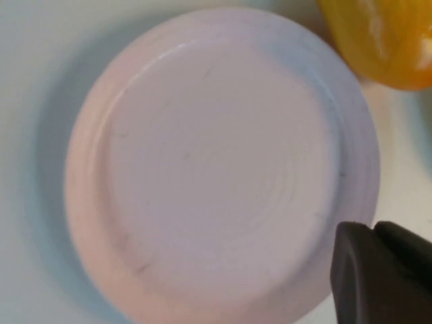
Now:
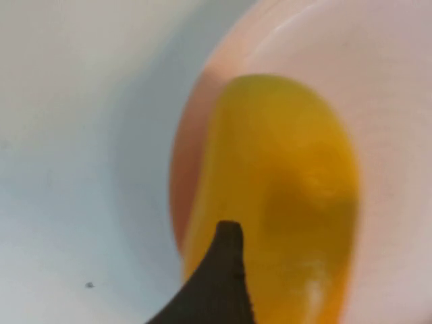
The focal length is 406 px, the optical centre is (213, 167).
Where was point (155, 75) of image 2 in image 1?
[70, 77]
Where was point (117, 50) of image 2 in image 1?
[41, 55]
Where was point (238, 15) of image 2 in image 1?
[140, 43]
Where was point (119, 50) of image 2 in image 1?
[42, 55]
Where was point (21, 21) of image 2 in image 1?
out of view
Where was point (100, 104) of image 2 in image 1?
[19, 95]
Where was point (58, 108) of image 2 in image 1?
out of view
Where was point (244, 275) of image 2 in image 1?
on the gripper
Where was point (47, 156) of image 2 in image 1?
out of view
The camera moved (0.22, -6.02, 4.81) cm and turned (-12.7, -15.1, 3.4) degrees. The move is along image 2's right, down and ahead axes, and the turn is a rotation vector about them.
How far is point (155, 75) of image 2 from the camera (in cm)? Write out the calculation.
Same point in image 1: (70, 77)
Lens distortion: small
Without the rotation = (70, 77) rotated by (12.7, 15.1, -3.4) degrees = (169, -10)
Disparity in y = -10 - 75 = -85 px
Pixels from centre = -10 - 167 = -177 px
Depth = (focal length * move down - pixels from centre * move ahead) / disparity = (406 * (-6.02) - (-177) * 4.81) / (-85) = (-2444.12 - (-851.37)) / (-85) = -1592.75 / (-85) = 18.7 cm
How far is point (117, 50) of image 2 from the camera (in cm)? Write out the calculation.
Same point in image 1: (41, 55)
Lens distortion: small
Without the rotation = (41, 55) rotated by (12.7, 15.1, -3.4) degrees = (139, -29)
Disparity in y = -29 - 50 = -79 px
Pixels from centre = -29 - 167 = -196 px
Depth = (focal length * move down - pixels from centre * move ahead) / disparity = (406 * (-6.02) - (-196) * 4.81) / (-79) = (-2444.12 - (-942.76)) / (-79) = -1501.36 / (-79) = 19.0 cm
